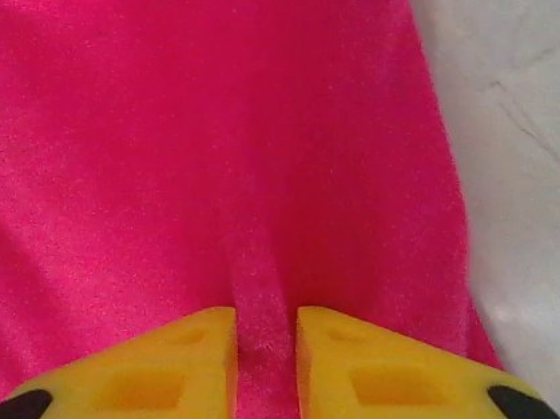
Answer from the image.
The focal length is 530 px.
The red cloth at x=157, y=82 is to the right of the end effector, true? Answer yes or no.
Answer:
no
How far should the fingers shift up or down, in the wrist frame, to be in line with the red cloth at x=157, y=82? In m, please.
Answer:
0.033 m up
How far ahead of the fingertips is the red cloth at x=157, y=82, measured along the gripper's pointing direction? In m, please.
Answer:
0.039 m
